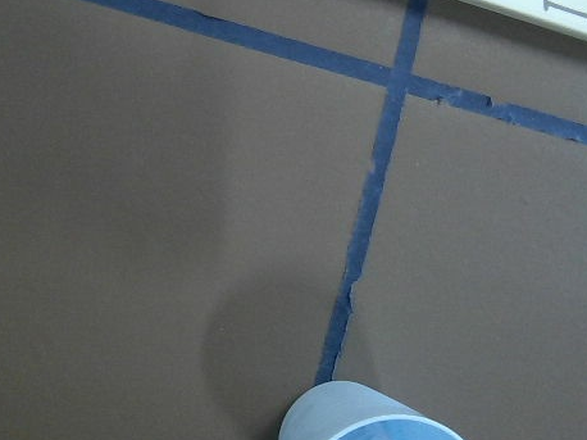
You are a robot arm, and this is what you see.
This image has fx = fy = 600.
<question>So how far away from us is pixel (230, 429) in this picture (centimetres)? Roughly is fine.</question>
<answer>about 28 cm</answer>
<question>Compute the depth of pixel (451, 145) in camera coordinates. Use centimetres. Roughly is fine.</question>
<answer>about 30 cm</answer>
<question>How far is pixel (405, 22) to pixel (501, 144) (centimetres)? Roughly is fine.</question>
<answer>about 8 cm</answer>
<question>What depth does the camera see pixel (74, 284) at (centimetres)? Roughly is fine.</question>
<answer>about 27 cm</answer>
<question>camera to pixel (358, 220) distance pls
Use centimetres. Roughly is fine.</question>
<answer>about 29 cm</answer>
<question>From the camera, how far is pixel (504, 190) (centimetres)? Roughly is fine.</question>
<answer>about 30 cm</answer>
